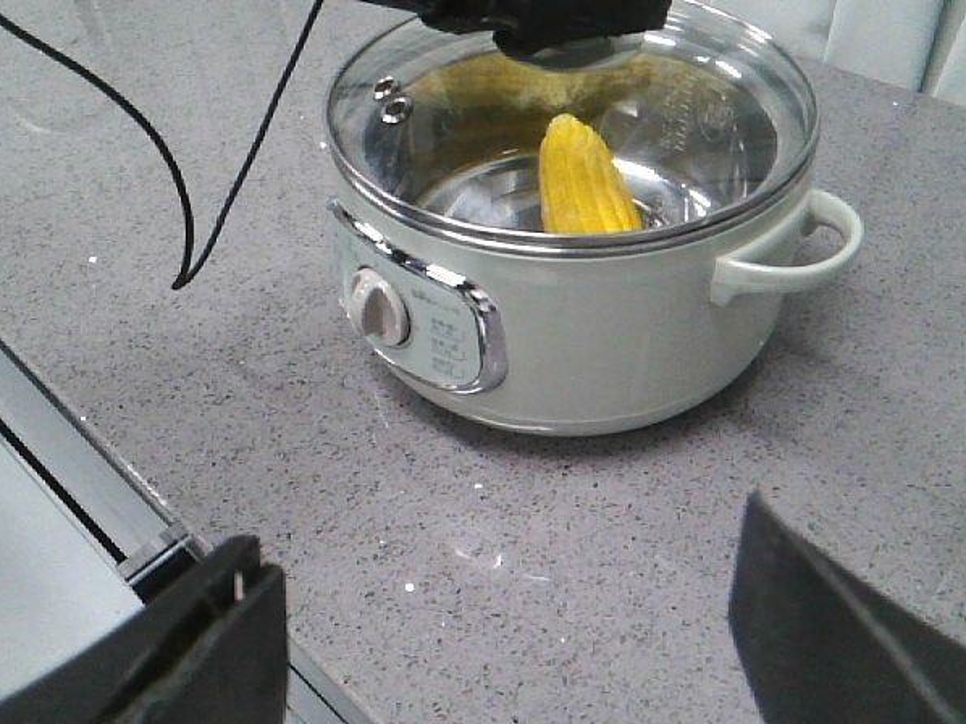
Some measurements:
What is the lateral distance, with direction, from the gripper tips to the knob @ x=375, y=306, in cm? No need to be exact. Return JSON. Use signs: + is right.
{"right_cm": -6}
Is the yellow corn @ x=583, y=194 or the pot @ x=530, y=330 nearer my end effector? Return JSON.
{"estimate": "pot"}
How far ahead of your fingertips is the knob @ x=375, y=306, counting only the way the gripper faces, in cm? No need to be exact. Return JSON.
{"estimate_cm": 26}
